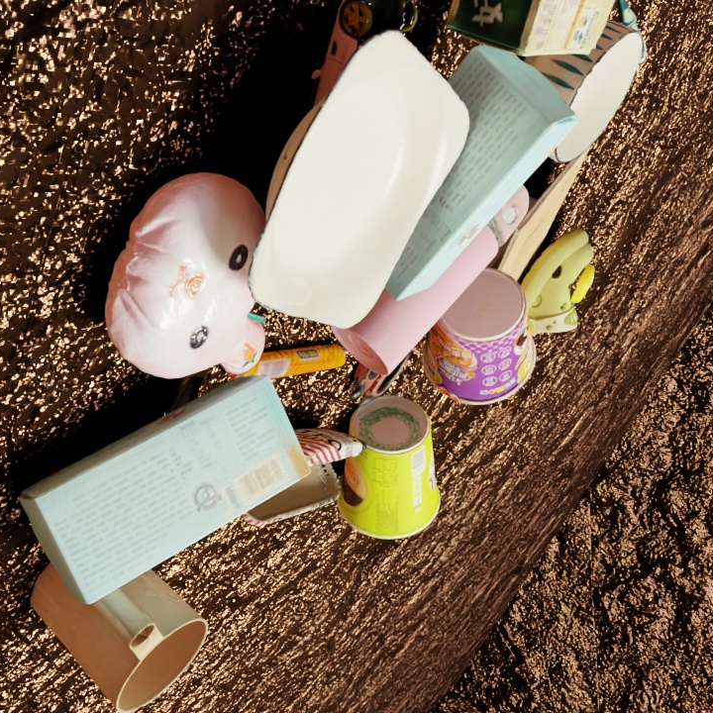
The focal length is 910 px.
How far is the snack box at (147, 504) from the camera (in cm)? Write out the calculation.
Edge pixels: (44, 552), (290, 421)
Actual size across the line of sight ~ 18.0 cm
Apparent size = sqrt((290 - 44)**2 + (552 - 421)**2) = 279 px
Distance = focal length * actual size / apparent size = 910 * 18.0 / 279 = 58.7 cm
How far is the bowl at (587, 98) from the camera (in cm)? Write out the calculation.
Edge pixels: (638, 31), (554, 161)
Actual size across the line of sight ~ 12.8 cm
Apparent size = sqrt((638 - 554)**2 + (161 - 31)**2) = 155 px
Distance = focal length * actual size / apparent size = 910 * 12.8 / 155 = 75.1 cm
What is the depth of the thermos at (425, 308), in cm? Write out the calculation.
Edge pixels: (342, 345), (528, 202)
Actual size across the line of sight ~ 19.8 cm
Apparent size = sqrt((528 - 342)**2 + (345 - 202)**2) = 235 px
Distance = focal length * actual size / apparent size = 910 * 19.8 / 235 = 76.7 cm
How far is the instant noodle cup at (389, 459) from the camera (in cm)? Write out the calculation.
Edge pixels: (389, 395), (389, 539)
Actual size across the line of sight ~ 14.9 cm
Apparent size = 539 - 395 = 144 px
Distance = focal length * actual size / apparent size = 910 * 14.9 / 144 = 94.2 cm
